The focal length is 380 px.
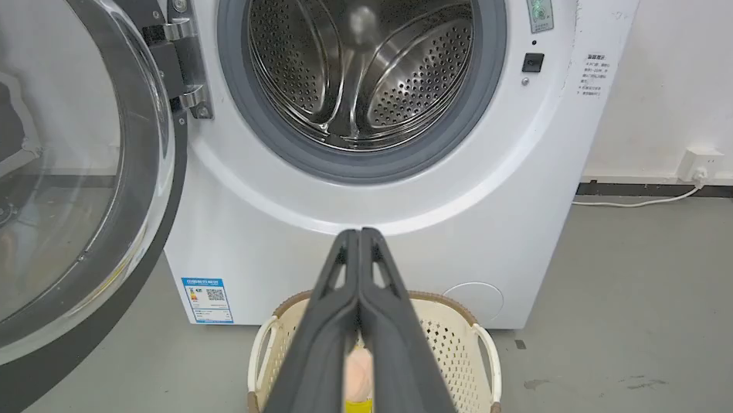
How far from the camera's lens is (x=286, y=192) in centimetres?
54.3

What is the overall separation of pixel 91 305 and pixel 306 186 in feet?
0.996

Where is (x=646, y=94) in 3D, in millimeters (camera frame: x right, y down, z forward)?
(739, -297, 985)

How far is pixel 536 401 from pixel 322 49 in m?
0.760

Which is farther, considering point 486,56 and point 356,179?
point 356,179

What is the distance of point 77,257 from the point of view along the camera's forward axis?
13.25 inches

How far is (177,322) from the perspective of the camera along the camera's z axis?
716 mm

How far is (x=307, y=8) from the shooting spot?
74.2 centimetres

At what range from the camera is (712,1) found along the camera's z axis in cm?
86.2

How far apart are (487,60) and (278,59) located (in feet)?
1.586

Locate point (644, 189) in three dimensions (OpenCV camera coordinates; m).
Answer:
(0.838, -0.050, 1.122)

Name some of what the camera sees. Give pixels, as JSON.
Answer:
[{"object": "door", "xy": [9, 182]}]

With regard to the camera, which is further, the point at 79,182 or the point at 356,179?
the point at 356,179

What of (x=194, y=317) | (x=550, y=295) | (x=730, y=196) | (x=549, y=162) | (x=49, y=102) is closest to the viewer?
(x=49, y=102)

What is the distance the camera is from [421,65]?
2.631ft

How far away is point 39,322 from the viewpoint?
261 mm

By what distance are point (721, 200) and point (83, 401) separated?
1.673 meters

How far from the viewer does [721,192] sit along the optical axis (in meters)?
1.126
